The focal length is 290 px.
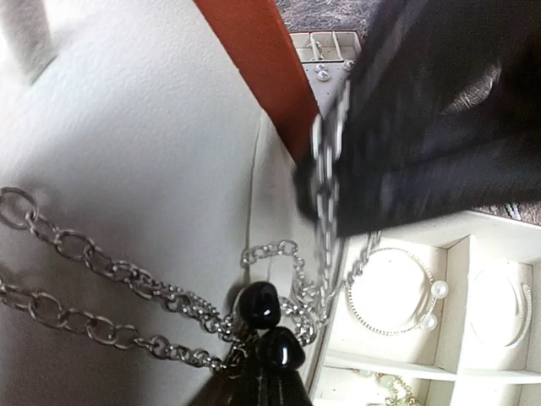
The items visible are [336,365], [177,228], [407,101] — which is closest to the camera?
[407,101]

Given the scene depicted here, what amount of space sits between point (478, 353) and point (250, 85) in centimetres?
20.3

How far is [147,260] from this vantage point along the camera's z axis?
0.060 meters

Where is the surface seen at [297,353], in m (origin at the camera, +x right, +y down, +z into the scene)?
(0.010, 0.042, 0.074)

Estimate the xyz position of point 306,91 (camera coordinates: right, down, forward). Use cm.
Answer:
(1.5, -3.9, 9.4)

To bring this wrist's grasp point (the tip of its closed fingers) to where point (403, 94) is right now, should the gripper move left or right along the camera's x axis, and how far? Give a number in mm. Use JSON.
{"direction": "right", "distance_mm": 20}

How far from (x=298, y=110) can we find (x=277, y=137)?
0.015m

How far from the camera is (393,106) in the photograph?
0.043 metres

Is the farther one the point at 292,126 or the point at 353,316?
the point at 353,316

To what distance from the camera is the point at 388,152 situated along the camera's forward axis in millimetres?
45

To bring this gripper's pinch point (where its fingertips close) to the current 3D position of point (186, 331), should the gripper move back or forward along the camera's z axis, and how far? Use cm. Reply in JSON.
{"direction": "back", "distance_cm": 2.3}

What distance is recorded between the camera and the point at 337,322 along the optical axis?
0.164m

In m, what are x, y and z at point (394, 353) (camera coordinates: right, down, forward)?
(0.080, 0.091, 0.149)

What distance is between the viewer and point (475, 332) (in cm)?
14.1

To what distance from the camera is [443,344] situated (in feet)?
0.455

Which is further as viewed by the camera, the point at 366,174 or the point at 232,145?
the point at 232,145

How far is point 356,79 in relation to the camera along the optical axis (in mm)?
50

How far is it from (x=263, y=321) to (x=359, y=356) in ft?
0.363

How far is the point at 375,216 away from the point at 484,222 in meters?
0.123

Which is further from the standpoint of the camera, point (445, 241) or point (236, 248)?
point (445, 241)

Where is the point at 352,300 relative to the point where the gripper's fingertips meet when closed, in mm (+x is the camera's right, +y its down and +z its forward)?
(53, 6, 76)

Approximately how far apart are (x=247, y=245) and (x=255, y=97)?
0.170ft

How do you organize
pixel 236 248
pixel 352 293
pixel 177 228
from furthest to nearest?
1. pixel 352 293
2. pixel 236 248
3. pixel 177 228

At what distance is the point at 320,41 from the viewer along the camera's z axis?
26.3cm

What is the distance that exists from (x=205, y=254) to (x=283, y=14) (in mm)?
371

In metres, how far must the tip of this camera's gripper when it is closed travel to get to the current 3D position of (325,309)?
0.048

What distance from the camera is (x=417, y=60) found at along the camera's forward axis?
0.038 meters
